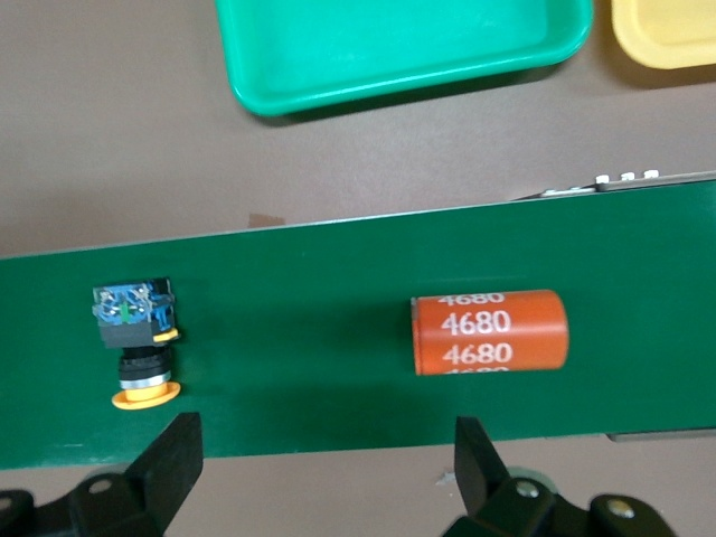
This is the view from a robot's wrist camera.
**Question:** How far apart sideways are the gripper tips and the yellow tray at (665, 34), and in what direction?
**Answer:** 22.6 cm right

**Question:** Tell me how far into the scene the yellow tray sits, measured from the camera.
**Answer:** 30.2 cm

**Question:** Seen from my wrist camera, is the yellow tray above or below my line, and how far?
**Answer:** 20.8 cm up

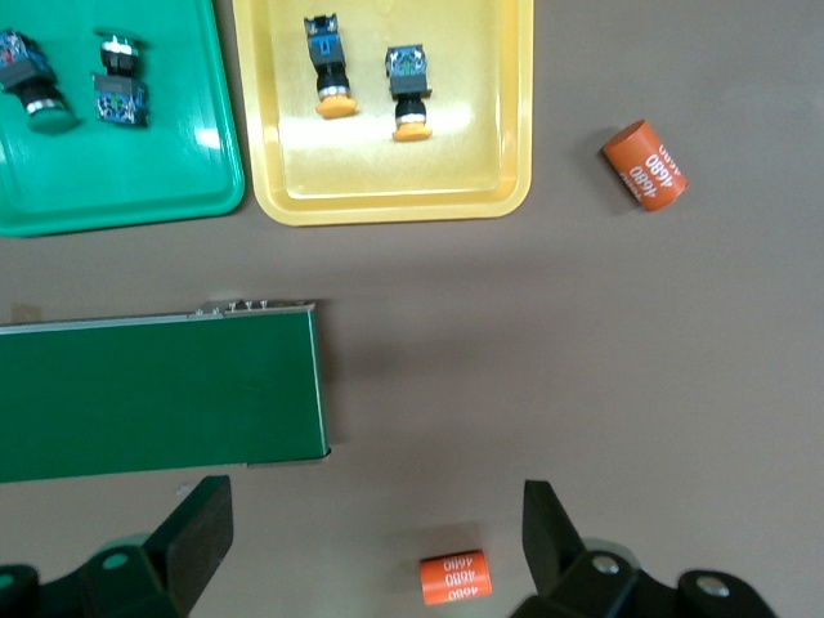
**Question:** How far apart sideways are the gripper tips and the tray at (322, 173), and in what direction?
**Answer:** 7.8 cm left

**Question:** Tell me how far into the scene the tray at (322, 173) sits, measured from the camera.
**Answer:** 49.6 cm

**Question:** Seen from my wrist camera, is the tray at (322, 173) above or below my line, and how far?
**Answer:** 15.8 cm up

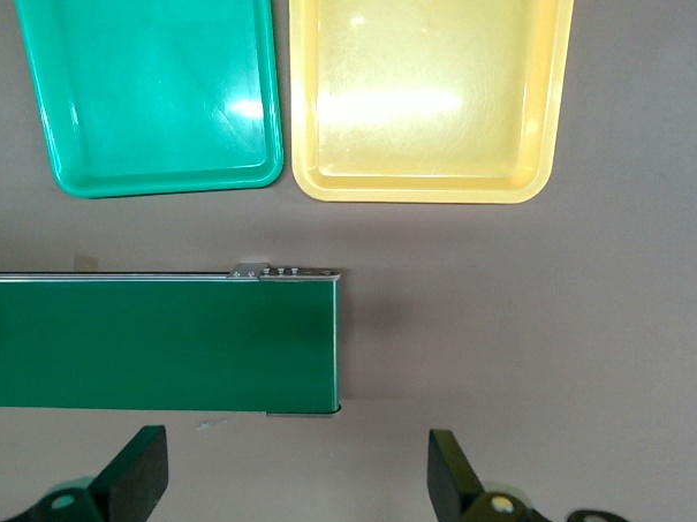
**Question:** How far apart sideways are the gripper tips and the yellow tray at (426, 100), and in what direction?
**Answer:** 11.4 cm right

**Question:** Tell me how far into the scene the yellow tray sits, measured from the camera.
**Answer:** 46.3 cm

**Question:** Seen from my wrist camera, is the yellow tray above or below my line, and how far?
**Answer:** 20.9 cm up

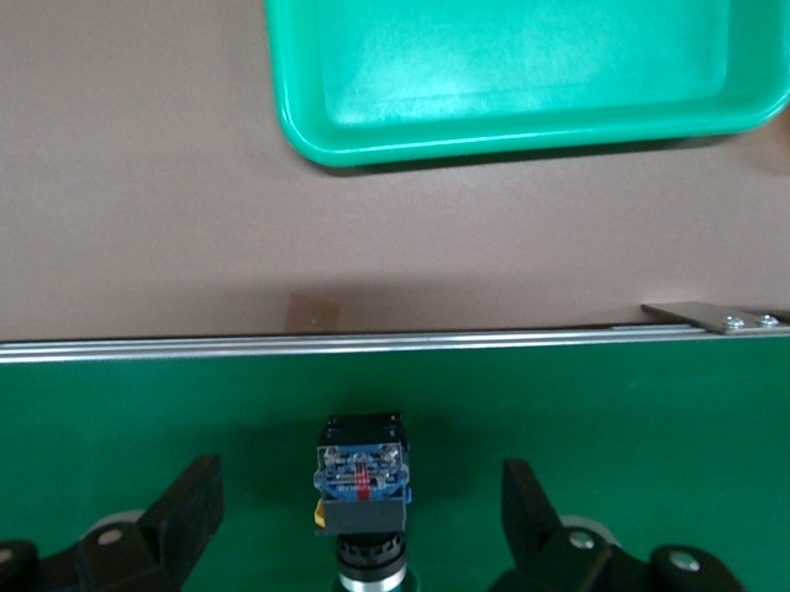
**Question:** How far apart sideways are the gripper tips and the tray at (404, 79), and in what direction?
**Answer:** 1.5 cm right

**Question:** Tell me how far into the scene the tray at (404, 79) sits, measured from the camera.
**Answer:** 25.0 cm

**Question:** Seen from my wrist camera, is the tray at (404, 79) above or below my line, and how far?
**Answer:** 16.4 cm up

